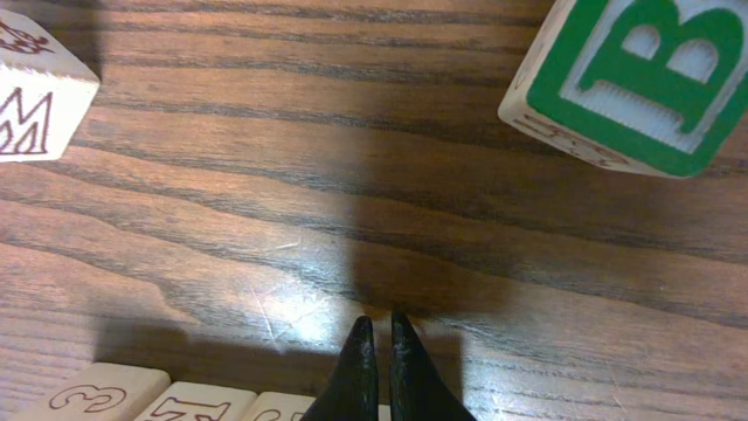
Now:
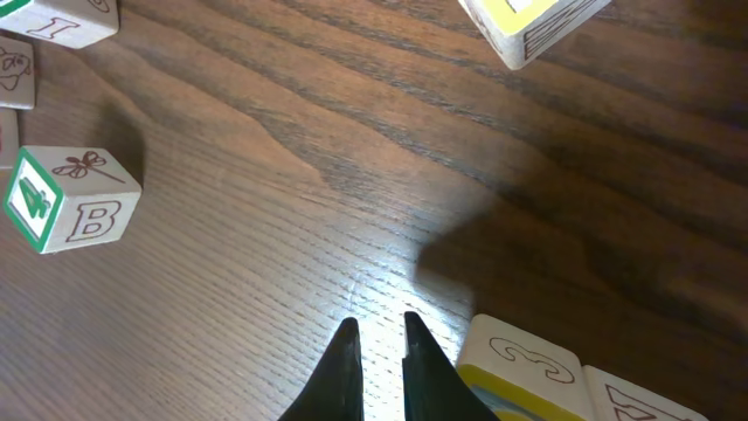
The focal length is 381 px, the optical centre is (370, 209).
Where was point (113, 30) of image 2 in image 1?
out of view
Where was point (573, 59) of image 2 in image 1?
[93, 140]
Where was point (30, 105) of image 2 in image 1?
out of view
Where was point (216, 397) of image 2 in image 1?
out of view
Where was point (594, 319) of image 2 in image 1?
[190, 345]
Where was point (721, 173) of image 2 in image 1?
[216, 207]
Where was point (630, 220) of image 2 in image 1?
[179, 259]
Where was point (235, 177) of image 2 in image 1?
out of view
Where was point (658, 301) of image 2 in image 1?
[221, 316]
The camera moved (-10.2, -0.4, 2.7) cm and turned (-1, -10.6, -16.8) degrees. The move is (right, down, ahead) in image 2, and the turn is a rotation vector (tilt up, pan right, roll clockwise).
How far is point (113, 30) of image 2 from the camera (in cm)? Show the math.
In image 1: out of view, so can't triangulate
Estimated depth ≈ 15.5 cm
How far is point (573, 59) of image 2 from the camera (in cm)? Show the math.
In image 1: (93, 140)
Lens distortion: small
Corrected for the turn = (93, 140) rotated by (1, 10.6, 16.8) degrees = (215, 80)
Parallax in x = 215 − 573 = -358 px
Pixels from centre = 215 − 370 = -155 px
Depth = (focal length × move right − pixels from centre × move ahead) ÷ parallax = (381 × (-10.2) − (-155) × 2.7) ÷ (-358) = (-3886.2 − (-418.5)) ÷ (-358) = -3467.7 ÷ (-358) = 9.7 cm
